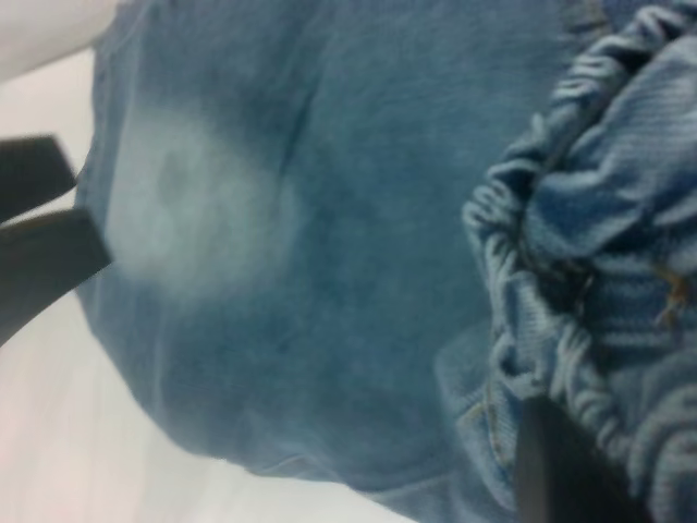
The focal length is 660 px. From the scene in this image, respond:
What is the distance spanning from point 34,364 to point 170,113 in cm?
37.9

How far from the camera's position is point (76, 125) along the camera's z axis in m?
0.571

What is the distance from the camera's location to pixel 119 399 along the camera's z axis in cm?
49.3

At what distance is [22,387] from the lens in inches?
25.79

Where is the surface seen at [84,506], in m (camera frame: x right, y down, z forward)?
(-0.205, 0.189, 0.532)

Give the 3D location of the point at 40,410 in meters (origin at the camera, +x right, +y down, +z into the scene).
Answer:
(-0.277, 0.130, 0.613)

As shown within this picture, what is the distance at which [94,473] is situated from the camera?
521mm

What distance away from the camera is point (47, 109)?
0.627 meters

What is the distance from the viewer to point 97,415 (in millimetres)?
521

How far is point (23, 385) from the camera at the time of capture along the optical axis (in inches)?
25.69

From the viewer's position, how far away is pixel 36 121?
2.134 ft

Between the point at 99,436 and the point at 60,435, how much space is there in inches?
3.29

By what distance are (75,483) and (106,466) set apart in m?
0.065

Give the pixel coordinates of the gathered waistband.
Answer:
(588, 272)

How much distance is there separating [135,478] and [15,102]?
441 millimetres
